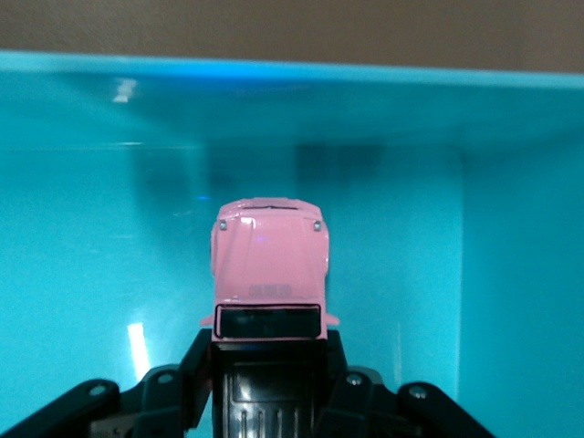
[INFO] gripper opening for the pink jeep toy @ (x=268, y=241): 2 inches
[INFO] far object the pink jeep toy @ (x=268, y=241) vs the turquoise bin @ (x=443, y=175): The turquoise bin
